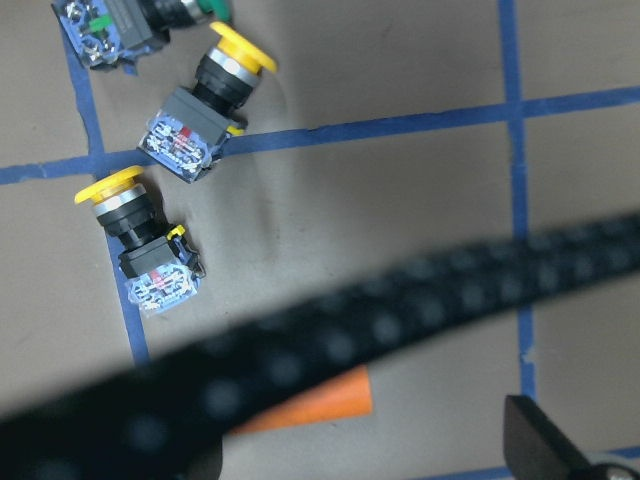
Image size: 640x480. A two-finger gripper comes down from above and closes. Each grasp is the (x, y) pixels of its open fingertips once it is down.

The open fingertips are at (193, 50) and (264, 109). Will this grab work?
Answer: Yes

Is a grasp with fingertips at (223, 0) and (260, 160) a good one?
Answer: No

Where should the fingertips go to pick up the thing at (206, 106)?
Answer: [[169, 75], [259, 145]]

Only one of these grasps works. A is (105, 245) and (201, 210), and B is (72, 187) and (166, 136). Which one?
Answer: A

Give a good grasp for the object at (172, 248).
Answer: [[107, 255], [204, 214]]

